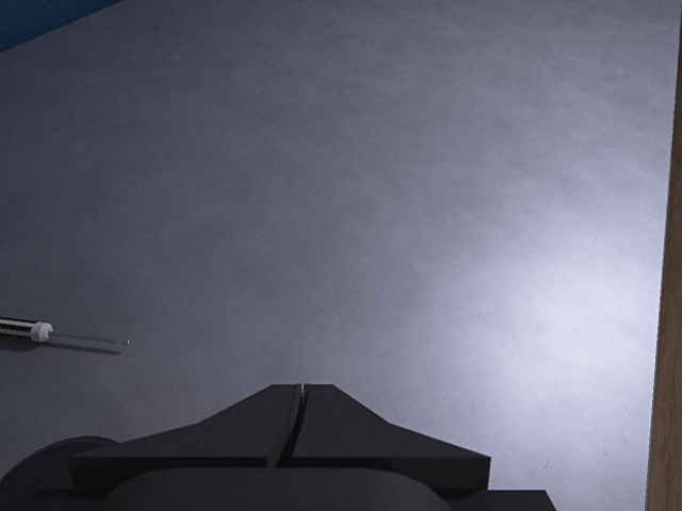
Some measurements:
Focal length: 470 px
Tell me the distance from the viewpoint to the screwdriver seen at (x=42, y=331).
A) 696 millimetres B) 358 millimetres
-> B)
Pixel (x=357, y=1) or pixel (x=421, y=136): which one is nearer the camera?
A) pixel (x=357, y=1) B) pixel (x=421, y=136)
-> B)
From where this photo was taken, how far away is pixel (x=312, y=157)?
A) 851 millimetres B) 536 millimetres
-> B)
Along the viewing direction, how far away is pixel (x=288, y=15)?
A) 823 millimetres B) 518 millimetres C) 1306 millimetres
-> A)
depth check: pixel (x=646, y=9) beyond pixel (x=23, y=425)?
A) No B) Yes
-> B)
